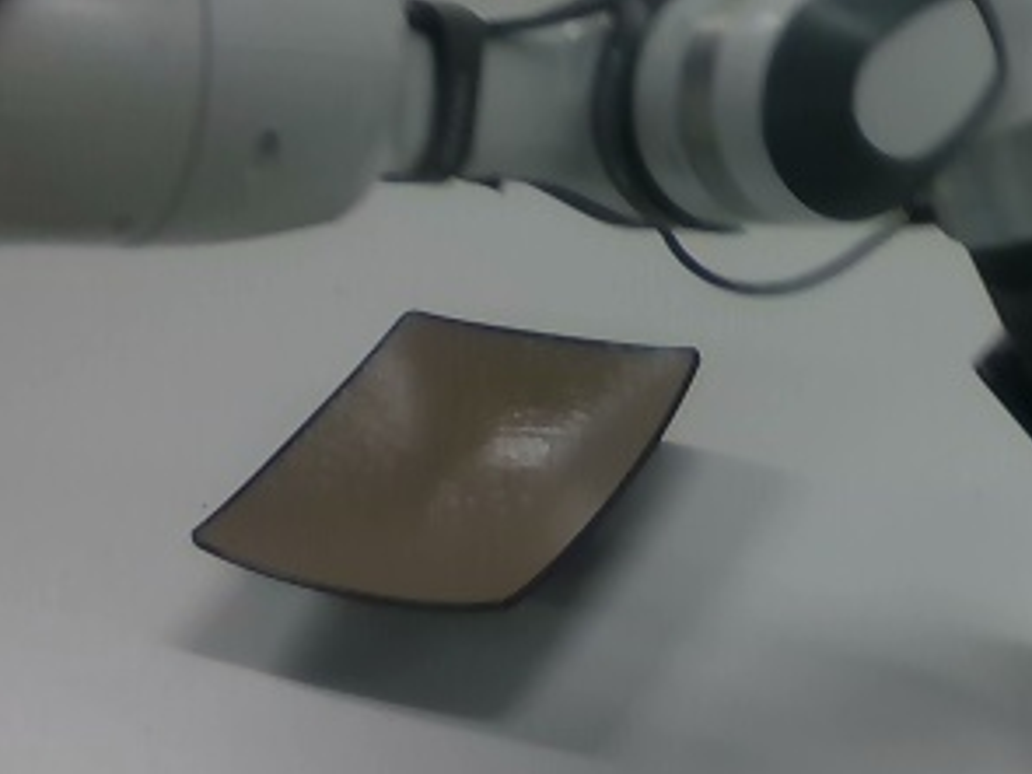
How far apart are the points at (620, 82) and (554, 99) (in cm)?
3.1
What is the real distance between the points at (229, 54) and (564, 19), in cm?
25.0
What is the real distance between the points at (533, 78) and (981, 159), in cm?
17.2
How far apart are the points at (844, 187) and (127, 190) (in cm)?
25.8
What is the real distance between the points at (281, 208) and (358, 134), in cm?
3.0
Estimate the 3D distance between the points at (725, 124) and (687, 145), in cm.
2.5
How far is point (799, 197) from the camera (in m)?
0.738
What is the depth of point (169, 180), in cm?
57.0
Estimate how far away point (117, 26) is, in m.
0.546
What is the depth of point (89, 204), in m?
0.563
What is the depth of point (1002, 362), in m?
0.933
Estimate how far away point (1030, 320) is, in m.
0.858
